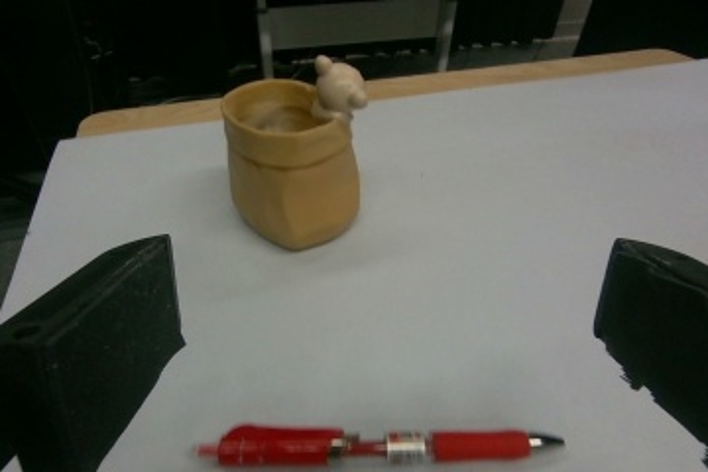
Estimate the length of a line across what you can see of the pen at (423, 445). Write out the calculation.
Physical size: about 14.9 cm
Edges: (199, 445), (561, 445)
Size in the image = 561 - 199 = 362 px
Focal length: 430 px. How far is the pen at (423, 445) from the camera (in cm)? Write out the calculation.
Depth = focal length * physical size / size in the image = 430 * 14.9 / 362 = 17.7 cm
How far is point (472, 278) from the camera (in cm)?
25.3
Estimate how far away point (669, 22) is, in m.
1.071
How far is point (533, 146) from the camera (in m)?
0.371
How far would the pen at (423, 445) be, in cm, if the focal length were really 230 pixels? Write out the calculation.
Depth = focal length * physical size / size in the image = 230 * 14.9 / 362 = 9.5 cm
